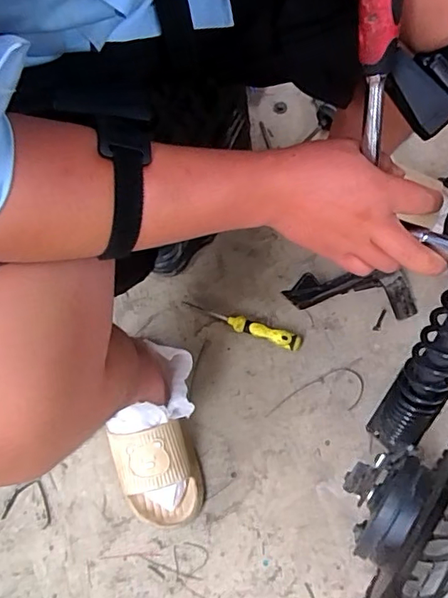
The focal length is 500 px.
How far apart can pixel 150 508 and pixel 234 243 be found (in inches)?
18.30

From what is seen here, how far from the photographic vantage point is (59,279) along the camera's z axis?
34.7cm

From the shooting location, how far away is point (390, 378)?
841mm

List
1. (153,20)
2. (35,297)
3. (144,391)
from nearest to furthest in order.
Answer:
(35,297)
(153,20)
(144,391)

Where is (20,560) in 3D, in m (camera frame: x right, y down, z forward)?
(-0.325, 0.416, 0.823)

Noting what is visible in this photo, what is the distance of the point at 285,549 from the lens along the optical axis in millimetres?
786

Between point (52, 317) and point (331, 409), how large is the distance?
59.9 centimetres

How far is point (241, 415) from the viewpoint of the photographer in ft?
2.757

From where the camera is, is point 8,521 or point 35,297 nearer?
point 35,297

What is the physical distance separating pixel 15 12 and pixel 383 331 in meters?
0.729

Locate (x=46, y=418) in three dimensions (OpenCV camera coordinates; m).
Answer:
(-0.113, 0.075, 0.322)

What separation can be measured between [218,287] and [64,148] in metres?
0.618

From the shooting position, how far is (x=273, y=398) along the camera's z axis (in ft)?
2.765

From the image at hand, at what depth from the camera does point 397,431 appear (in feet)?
1.808

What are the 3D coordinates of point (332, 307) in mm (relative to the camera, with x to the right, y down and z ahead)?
(192, 13, 882)

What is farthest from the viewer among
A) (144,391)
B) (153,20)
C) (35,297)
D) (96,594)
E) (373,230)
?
(96,594)

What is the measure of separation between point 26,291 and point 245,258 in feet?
1.991

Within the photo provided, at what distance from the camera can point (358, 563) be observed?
77.6 cm

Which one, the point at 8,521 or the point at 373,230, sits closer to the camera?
the point at 373,230

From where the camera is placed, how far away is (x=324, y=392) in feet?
2.753

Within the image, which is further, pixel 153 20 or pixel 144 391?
pixel 144 391

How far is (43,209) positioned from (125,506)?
66.2 centimetres

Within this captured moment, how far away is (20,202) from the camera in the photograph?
27.7cm
